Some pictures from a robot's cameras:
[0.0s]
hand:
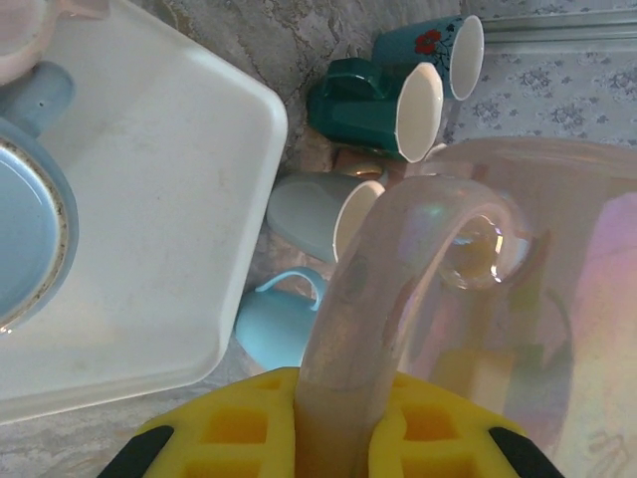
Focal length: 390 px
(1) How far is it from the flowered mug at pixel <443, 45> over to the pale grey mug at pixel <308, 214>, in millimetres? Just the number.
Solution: 219
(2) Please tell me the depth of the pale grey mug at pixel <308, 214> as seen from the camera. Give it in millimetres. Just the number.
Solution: 328
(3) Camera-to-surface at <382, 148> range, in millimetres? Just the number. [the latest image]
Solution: 343
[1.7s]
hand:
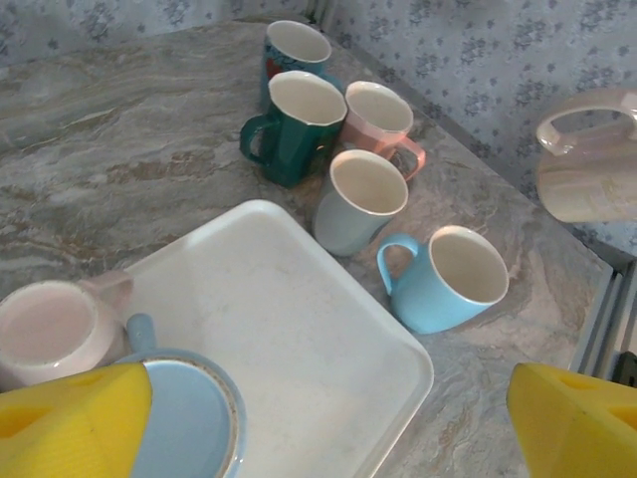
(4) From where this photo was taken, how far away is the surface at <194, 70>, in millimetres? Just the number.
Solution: 543
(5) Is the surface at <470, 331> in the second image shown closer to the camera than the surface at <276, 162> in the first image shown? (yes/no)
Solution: no
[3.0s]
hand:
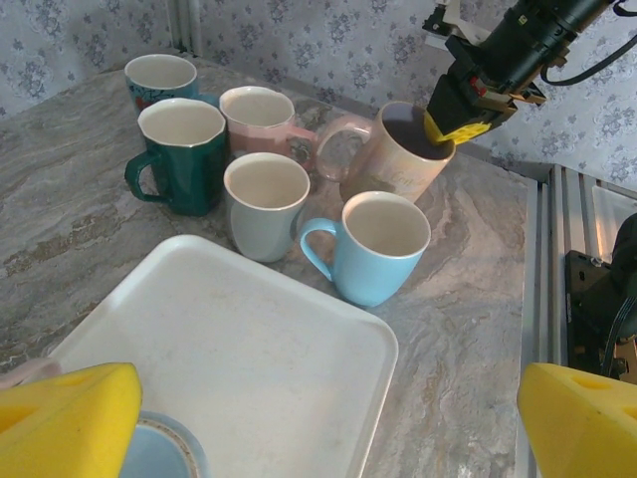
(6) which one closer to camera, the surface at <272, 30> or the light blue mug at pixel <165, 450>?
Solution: light blue mug at pixel <165, 450>
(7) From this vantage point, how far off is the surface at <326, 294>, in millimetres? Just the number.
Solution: 401
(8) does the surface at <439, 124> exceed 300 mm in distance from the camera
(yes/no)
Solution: yes
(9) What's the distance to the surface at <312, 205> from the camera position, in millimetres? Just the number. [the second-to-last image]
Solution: 473
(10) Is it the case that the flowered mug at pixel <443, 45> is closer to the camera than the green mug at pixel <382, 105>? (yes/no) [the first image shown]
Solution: no
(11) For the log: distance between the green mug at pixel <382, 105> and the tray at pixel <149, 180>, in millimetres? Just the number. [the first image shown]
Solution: 190
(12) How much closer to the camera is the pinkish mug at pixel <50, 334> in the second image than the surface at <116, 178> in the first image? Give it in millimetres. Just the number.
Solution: 48
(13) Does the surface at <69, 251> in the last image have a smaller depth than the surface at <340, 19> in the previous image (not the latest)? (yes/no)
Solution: yes
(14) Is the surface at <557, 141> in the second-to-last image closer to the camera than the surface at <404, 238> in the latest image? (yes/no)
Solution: yes
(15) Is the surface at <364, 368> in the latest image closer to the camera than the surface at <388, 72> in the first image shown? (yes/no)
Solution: no
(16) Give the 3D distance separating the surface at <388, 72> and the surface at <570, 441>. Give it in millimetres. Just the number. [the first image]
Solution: 279
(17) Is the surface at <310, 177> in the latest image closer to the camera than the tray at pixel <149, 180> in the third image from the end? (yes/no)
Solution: no
